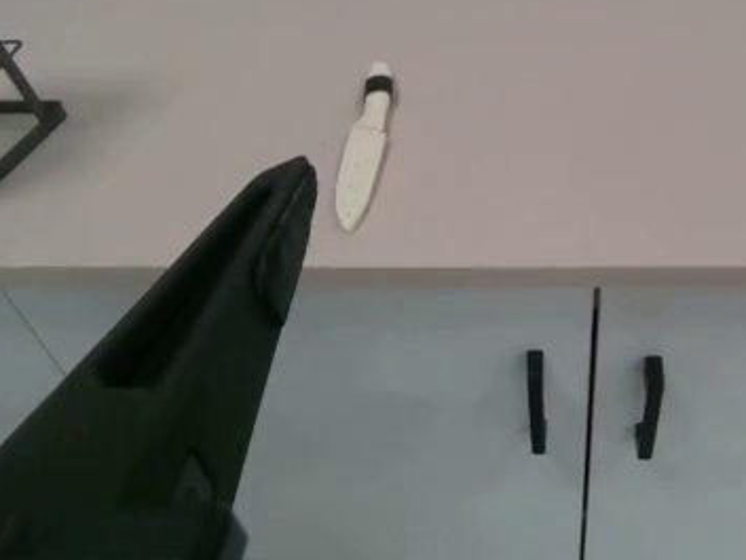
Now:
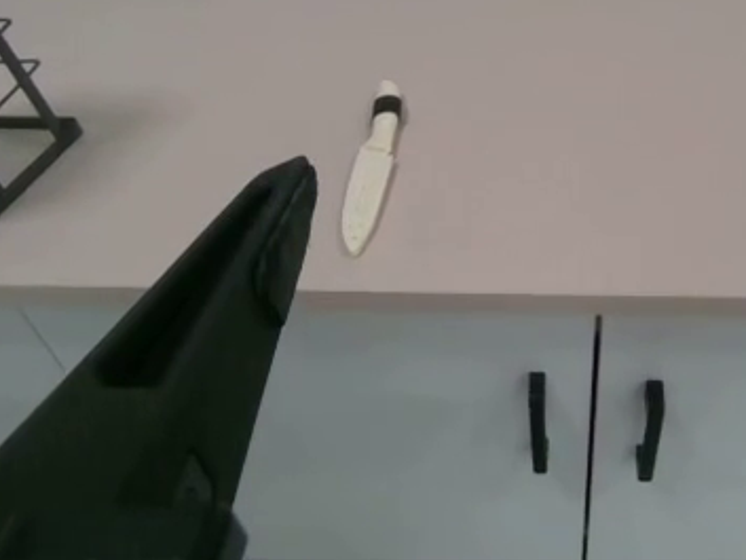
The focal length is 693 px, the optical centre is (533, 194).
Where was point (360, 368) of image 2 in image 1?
[355, 349]
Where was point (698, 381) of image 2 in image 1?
[697, 356]
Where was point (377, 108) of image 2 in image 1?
[368, 88]
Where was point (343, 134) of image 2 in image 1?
[334, 114]
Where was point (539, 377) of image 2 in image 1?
[538, 355]
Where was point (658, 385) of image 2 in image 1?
[657, 361]
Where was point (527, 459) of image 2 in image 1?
[525, 440]
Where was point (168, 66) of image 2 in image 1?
[154, 49]
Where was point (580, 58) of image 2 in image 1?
[573, 37]
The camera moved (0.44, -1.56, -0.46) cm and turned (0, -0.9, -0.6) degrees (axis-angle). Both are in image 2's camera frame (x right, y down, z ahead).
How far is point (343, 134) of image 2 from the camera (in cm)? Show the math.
Same point in image 1: (334, 114)
Lens distortion: small
Without the rotation = (334, 114) rotated by (0, 0.9, 0.6) degrees = (347, 112)
Parallax in y = 112 − 134 = -22 px
Pixels from centre = 112 − 194 = -82 px
Depth = (focal length × move down − pixels from centre × move ahead) ÷ parallax = (693 × (-1.56) − (-82) × (-0.46)) ÷ (-22) = (-1081.08 − 37.72) ÷ (-22) = -1118.8 ÷ (-22) = 50.9 cm
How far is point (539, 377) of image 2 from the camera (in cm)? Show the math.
Same point in image 1: (538, 355)
Lens distortion: small
Without the rotation = (538, 355) rotated by (0, 0.9, 0.6) degrees = (547, 355)
Parallax in y = 355 − 377 = -22 px
Pixels from centre = 355 − 194 = 161 px
Depth = (focal length × move down − pixels from centre × move ahead) ÷ parallax = (693 × (-1.56) − 161 × (-0.46)) ÷ (-22) = (-1081.08 − (-74.06)) ÷ (-22) = -1007.02 ÷ (-22) = 45.8 cm
